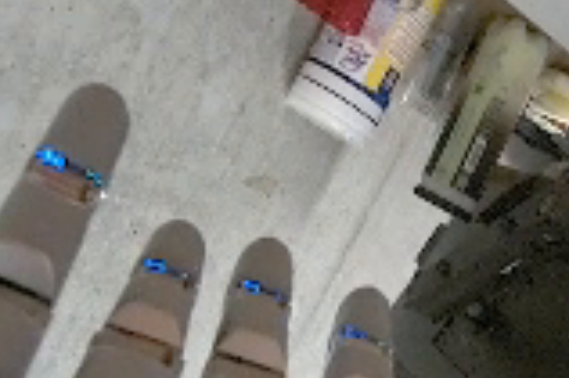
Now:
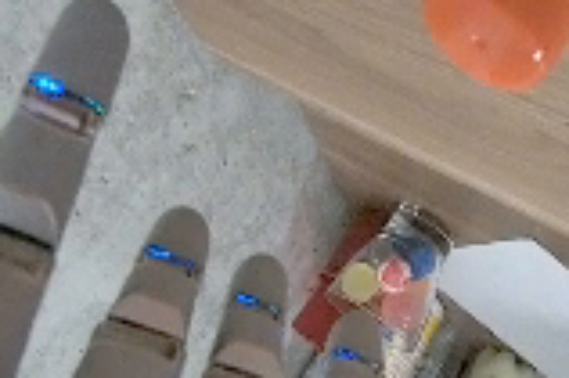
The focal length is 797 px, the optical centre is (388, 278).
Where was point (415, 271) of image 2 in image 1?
out of view
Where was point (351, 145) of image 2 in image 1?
out of view
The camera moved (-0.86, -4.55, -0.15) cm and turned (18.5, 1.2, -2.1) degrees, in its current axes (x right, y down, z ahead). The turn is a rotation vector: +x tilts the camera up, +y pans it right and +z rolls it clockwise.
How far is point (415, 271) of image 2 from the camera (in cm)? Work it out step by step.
Match in image 1: out of view, so can't triangulate
Depth by eye ≈ 70.8 cm
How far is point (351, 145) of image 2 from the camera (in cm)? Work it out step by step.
Match in image 1: out of view, so can't triangulate
Depth by eye ≈ 67.2 cm
